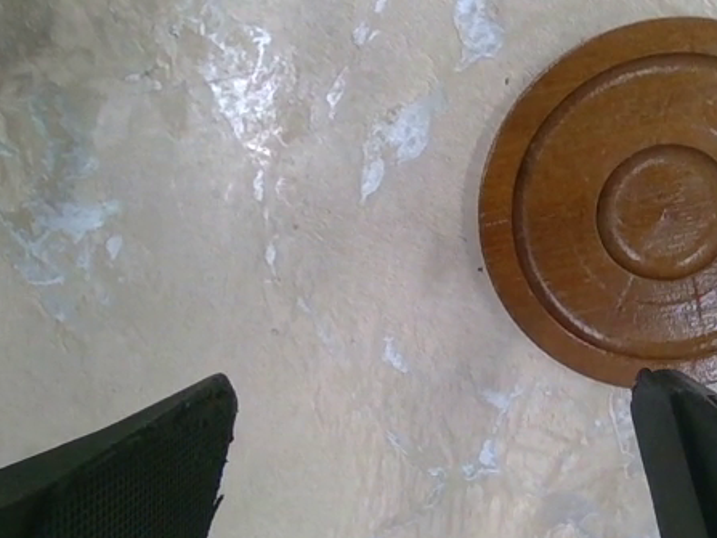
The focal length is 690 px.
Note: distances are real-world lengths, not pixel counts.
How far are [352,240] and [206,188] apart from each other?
0.160 ft

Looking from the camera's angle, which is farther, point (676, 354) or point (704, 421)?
point (676, 354)

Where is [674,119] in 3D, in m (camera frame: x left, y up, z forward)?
(-0.088, 0.042, 0.181)

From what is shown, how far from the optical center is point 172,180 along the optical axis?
0.759ft

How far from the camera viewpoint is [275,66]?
8.38 inches

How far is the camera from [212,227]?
0.764 ft

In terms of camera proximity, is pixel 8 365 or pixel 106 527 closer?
pixel 106 527

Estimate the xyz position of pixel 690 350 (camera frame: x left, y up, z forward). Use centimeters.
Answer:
(-10.0, -2.5, 19.5)

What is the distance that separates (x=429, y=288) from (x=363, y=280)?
2.1 centimetres

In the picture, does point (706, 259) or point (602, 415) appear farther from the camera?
point (602, 415)

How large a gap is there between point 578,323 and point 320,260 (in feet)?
0.277

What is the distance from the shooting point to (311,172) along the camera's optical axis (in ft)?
0.720

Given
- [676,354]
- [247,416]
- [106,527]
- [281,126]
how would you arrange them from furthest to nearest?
[247,416] → [281,126] → [676,354] → [106,527]

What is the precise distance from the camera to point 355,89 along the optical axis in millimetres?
209

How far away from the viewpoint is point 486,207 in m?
0.200

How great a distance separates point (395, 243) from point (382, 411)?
6.0cm

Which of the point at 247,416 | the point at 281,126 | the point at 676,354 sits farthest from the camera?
the point at 247,416

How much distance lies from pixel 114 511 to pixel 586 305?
0.141 meters

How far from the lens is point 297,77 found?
8.36 inches

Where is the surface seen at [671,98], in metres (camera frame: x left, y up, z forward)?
(-0.086, 0.047, 0.179)

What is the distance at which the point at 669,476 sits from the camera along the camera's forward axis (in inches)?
5.31

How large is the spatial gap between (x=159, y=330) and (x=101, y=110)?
7.3 cm

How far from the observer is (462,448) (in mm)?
235
